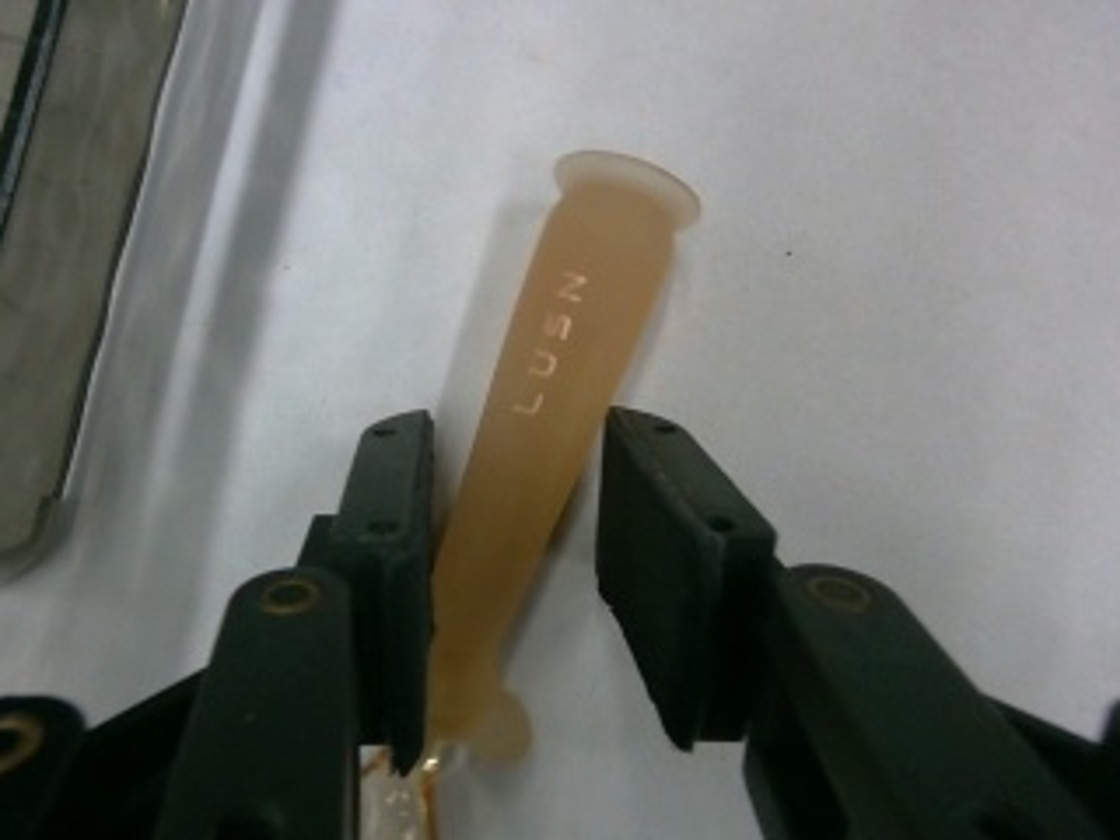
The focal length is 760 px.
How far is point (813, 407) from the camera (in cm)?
11.4
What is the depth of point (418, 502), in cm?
7.7
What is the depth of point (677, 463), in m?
0.081
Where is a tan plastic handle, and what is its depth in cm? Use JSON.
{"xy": [554, 421], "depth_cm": 9.7}
